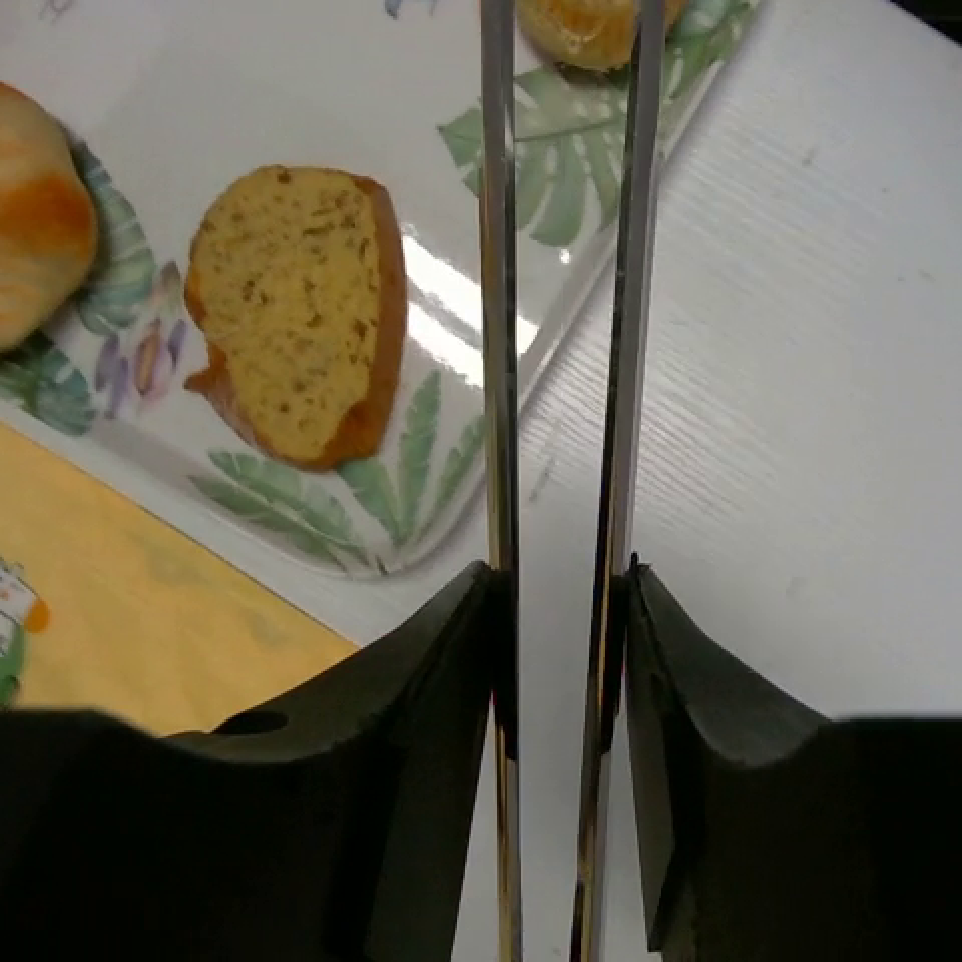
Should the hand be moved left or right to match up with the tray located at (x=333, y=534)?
Left.
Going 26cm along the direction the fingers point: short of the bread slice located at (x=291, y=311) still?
No.
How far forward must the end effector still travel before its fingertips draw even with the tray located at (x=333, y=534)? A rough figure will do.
About 4in.
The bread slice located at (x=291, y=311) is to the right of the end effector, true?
No.
